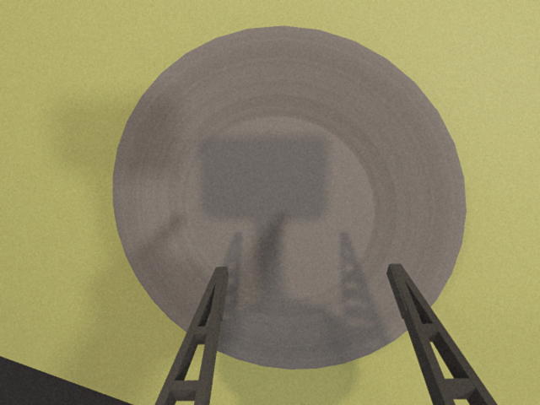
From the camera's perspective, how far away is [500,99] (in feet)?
0.616

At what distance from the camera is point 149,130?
0.704 ft

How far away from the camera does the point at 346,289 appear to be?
0.754 ft

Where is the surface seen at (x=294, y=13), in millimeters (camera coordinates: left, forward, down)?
(-15, 196, -114)

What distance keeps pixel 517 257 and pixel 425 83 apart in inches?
4.95

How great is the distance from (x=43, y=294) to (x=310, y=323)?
0.241 metres

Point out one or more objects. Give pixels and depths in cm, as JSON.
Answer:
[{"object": "plate", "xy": [288, 193], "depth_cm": 22.2}]

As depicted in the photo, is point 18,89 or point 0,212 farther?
point 0,212

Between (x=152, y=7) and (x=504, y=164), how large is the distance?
240 millimetres

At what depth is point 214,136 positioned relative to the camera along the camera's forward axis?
22.0 cm

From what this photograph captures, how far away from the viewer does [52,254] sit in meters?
0.280

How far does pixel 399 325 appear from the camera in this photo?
0.703 ft

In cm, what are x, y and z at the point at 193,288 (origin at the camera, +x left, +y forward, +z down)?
(5.8, 24.7, 6.5)

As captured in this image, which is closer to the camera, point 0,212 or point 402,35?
point 402,35

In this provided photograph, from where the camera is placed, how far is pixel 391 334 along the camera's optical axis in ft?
0.711

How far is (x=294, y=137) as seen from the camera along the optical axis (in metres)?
0.211

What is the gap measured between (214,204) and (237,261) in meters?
0.046
